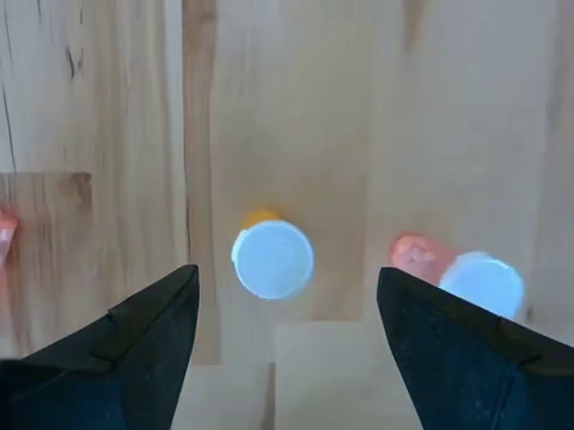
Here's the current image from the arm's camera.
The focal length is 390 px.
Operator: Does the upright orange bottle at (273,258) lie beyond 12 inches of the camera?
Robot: nope
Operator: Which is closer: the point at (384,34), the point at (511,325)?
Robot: the point at (511,325)
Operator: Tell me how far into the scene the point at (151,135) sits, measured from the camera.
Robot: 7.4 inches
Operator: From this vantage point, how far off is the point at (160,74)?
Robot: 7.3 inches
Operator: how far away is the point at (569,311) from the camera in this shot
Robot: 9.1 inches
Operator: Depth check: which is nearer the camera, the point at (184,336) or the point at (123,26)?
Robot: the point at (184,336)
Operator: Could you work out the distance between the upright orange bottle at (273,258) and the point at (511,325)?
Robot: 3.0 inches
